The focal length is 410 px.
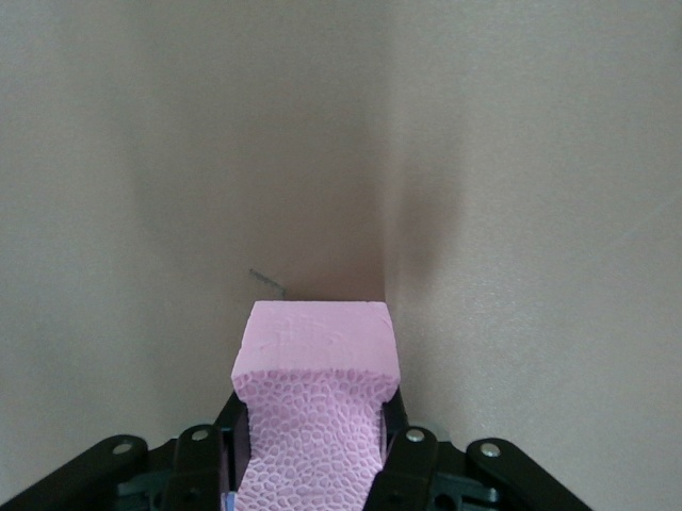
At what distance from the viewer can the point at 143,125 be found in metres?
0.183

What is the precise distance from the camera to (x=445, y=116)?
16.4 centimetres

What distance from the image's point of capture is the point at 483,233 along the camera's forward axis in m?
0.174

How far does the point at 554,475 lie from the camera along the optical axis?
200 mm

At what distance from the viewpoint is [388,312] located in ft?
0.584

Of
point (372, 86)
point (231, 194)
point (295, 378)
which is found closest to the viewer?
point (295, 378)

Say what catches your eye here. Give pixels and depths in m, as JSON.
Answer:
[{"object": "pink cube", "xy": [314, 350], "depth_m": 0.146}]

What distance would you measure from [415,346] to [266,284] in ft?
0.247

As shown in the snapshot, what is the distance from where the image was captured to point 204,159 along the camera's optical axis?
0.184 m

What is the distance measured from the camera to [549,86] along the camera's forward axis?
0.156 m

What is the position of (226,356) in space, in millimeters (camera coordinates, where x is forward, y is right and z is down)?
(209, -60, 49)

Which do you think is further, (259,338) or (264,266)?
(264,266)

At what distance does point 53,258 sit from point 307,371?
0.522 ft

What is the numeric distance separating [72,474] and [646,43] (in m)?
0.222

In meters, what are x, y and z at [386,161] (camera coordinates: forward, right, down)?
(0.172, 0.017, -0.041)

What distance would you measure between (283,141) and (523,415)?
0.167m

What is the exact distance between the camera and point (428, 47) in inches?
6.24

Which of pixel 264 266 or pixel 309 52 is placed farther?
pixel 264 266
